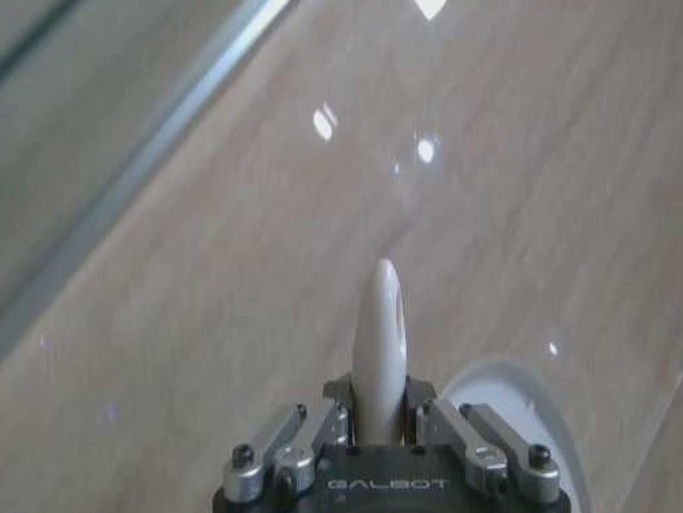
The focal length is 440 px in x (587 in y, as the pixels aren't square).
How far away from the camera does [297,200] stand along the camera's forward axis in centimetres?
56.4

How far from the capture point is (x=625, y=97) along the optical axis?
0.777 meters

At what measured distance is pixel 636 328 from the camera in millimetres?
753

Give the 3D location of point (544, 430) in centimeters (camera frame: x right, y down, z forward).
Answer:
(26.1, 16.8, 56.0)

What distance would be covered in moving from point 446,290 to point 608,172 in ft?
1.208

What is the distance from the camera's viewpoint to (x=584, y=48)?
754mm

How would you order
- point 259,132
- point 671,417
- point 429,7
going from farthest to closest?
point 671,417 → point 429,7 → point 259,132

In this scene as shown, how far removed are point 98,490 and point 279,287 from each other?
0.789ft

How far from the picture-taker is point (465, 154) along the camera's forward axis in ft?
2.152

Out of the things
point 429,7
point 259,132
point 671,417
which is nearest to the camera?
point 259,132

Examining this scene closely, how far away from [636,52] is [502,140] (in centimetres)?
34.5

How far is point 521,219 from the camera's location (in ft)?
2.235

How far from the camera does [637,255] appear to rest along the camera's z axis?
2.505 feet

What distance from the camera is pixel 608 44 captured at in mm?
773

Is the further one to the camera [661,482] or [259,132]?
[661,482]

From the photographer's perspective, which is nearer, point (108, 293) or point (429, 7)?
point (108, 293)

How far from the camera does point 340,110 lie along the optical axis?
0.595m

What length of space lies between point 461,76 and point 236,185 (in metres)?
0.362

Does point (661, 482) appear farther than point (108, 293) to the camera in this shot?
Yes

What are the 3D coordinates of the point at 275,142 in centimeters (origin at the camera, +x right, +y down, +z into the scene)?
(-8.5, -10.8, 56.3)

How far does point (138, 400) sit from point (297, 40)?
0.381 m

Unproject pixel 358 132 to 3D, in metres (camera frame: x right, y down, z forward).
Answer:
(0.022, -0.126, 0.600)

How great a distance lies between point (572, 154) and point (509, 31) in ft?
0.609
